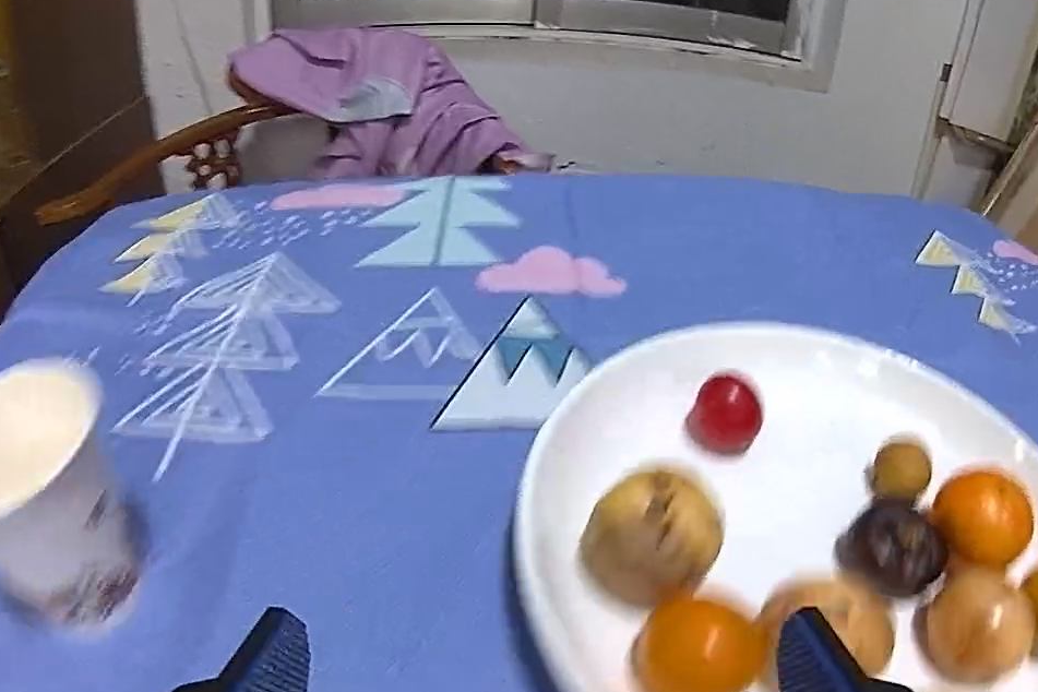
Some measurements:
Judging by the image, how wide do you think the small red fruit at (727, 410) is? Round it.
Answer: That'd be about 3 cm.
Quick one: depth of the small red fruit at (727, 410)? Round it.
Answer: The camera is 27 cm from the small red fruit at (727, 410).
The dark plum and the paper cup: which is further from the camera?
Answer: The dark plum is the more distant one.
